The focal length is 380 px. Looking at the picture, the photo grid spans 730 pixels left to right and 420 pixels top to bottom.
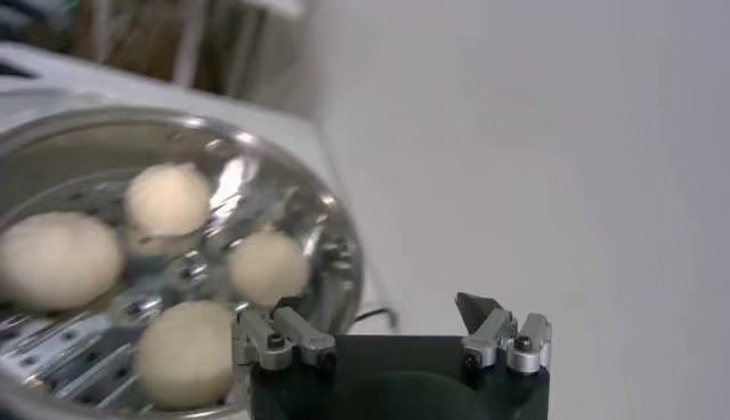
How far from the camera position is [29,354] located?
25.0 centimetres

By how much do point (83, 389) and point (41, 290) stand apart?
74 millimetres

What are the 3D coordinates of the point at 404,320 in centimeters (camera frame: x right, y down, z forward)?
(5.6, 16.9, 60.6)

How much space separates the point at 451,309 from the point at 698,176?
12.53 inches

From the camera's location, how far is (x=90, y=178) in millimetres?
359

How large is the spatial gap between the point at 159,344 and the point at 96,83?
62.9cm

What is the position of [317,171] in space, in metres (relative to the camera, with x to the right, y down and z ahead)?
(-0.110, -0.091, 0.805)

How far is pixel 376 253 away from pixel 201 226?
1.193 feet

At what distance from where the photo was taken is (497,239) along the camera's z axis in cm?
47.7

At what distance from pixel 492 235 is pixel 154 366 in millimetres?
389

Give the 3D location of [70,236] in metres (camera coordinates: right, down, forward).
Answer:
(-0.216, 0.016, 0.270)

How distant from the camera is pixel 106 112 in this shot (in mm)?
339

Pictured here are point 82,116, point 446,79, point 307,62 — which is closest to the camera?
point 82,116

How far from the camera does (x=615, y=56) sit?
1.231ft

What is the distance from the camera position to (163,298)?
314 millimetres

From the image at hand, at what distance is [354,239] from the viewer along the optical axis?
37.3 cm

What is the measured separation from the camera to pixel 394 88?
0.68m

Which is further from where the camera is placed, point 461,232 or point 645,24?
point 461,232

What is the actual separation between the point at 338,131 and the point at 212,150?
17.87 inches

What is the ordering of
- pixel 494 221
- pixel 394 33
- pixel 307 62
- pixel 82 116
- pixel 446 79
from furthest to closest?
pixel 307 62 → pixel 394 33 → pixel 446 79 → pixel 494 221 → pixel 82 116

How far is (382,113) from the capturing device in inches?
27.66

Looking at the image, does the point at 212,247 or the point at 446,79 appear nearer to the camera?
the point at 212,247

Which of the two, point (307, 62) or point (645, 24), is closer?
point (645, 24)
